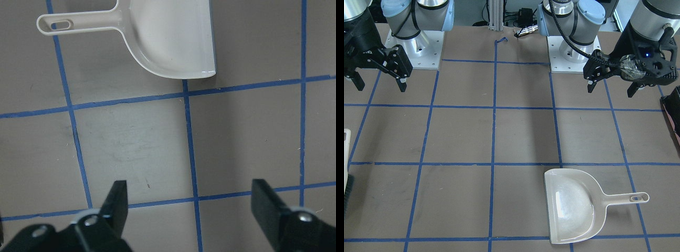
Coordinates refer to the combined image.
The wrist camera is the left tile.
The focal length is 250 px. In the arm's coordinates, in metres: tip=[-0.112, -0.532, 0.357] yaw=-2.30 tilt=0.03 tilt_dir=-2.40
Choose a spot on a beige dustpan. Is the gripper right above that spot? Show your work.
Beige dustpan: pixel (173, 36)
Going straight down, the gripper lands at: (177, 108)
Gap right in the picture ≈ -0.005 m
Gap up in the picture ≈ 0.141 m
Picture right, in the arm's axes = (cos(yaw), sin(yaw)) = (cos(-2.30), sin(-2.30)) = (-0.666, -0.746)
Picture up, in the arm's axes = (-sin(yaw), cos(yaw)) = (0.746, -0.666)
Move = gap right × picture right + gap up × picture up = -0.005 × (-0.666, -0.746) + 0.141 × (0.746, -0.666) = (0.109, -0.090) m
Goal = tip + move = (-0.112, -0.532) + (0.109, -0.090) = (-0.003, -0.622) m
Distance to move = √(0.109² + (-0.090)²) = 0.141 m
Lined up (within 0.02 m)? 0.141 ≥ 0.02, so no
